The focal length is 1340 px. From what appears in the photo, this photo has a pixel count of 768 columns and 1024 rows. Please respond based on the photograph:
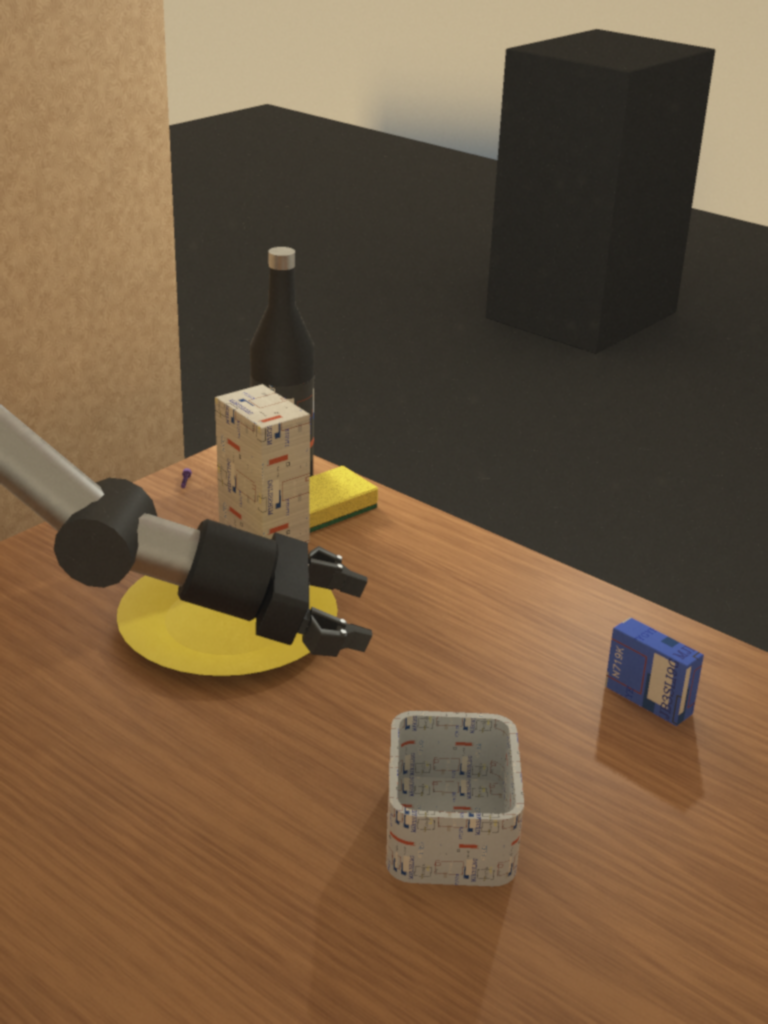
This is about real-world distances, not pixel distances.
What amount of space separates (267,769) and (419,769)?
13.7 cm

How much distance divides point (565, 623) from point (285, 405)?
1.274 ft

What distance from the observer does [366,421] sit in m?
3.950

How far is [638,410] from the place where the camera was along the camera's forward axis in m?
4.080

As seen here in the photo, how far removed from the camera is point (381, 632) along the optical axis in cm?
139.9

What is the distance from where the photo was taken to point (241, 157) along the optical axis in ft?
21.029

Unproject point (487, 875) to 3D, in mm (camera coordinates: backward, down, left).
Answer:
(-1086, 295, -84)

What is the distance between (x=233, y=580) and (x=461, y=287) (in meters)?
4.019

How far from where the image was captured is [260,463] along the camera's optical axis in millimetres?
1457

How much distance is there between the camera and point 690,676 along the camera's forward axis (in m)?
1.258

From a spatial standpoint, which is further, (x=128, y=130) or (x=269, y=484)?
(x=128, y=130)

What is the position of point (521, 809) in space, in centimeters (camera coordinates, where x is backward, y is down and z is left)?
(-106.7, 23.7, -11.0)

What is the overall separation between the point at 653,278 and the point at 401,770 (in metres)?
3.653

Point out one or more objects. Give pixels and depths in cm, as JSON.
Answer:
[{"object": "bin", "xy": [454, 781], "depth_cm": 119.7}]

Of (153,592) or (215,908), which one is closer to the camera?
(215,908)

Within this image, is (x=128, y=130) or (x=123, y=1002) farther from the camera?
(x=128, y=130)

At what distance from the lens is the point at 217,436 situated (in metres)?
1.520

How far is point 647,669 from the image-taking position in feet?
4.203
